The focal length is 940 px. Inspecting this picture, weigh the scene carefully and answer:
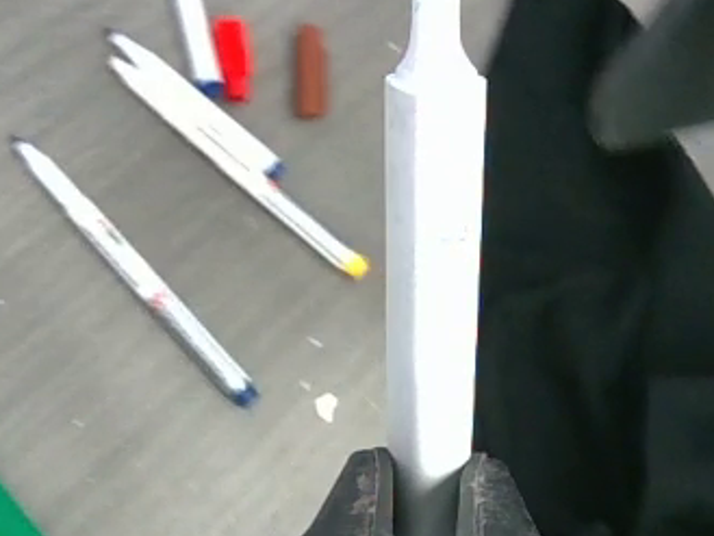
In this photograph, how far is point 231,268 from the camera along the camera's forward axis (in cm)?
38.6

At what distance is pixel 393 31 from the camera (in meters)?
0.445

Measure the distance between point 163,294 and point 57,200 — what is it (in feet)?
0.171

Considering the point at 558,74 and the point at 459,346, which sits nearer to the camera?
the point at 459,346

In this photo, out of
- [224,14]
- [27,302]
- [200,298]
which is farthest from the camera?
[224,14]

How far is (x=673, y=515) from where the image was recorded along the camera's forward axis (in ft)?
1.220

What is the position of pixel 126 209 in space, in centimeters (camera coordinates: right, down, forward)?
(-8.8, -2.2, 37.7)

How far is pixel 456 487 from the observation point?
0.420ft

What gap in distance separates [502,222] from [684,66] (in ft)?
0.762

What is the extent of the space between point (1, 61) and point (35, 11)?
1.01 inches

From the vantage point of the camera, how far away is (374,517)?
10.9 cm

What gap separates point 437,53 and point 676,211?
354 mm

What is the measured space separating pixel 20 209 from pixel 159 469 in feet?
0.359

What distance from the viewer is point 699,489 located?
37.5 cm

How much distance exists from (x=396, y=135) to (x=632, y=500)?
0.306 m

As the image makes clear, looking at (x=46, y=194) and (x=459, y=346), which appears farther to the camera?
(x=46, y=194)

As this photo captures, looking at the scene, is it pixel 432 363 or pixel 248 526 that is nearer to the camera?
pixel 432 363

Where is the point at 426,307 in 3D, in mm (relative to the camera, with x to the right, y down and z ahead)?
(9, 5, 119)

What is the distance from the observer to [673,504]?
0.372 meters

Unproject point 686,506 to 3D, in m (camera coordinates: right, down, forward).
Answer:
(0.137, 0.099, 0.372)

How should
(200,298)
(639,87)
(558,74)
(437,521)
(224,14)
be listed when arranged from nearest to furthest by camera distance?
1. (437,521)
2. (639,87)
3. (200,298)
4. (224,14)
5. (558,74)

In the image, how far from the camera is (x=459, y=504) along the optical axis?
0.372 ft

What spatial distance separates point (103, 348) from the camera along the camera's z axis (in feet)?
1.181
